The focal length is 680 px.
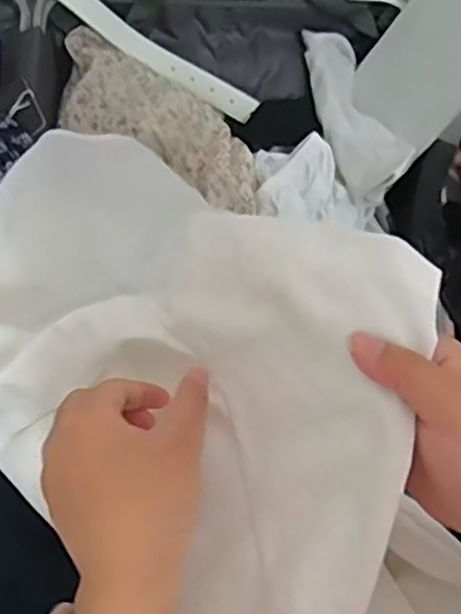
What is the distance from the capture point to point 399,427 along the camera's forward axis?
298mm

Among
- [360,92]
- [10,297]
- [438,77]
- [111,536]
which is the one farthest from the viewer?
[360,92]

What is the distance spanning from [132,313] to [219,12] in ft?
1.645

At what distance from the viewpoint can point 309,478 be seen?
12.83 inches

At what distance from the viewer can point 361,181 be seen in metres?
0.673

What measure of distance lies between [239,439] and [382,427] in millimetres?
88

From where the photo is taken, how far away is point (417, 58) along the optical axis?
0.697 m

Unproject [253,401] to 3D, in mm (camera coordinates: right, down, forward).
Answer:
(12, 50, 360)

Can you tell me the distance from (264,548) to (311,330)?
0.109 meters

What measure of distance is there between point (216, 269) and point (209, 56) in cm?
48.2

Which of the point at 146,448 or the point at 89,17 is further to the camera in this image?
the point at 89,17

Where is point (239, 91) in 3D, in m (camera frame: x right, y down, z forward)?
(0.009, -0.230, 0.743)

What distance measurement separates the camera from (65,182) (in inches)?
24.33

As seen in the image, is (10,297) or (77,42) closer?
(10,297)

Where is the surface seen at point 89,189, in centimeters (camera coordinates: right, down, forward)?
(-12.9, -10.7, 62.2)

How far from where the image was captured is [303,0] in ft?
2.351

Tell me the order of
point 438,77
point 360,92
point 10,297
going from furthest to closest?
1. point 360,92
2. point 438,77
3. point 10,297

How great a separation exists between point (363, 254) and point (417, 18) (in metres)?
0.482

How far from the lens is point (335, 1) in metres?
0.725

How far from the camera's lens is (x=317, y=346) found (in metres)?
0.322

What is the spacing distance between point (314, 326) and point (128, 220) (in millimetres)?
324

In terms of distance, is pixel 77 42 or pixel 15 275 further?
pixel 77 42

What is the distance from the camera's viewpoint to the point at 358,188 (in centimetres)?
67.8
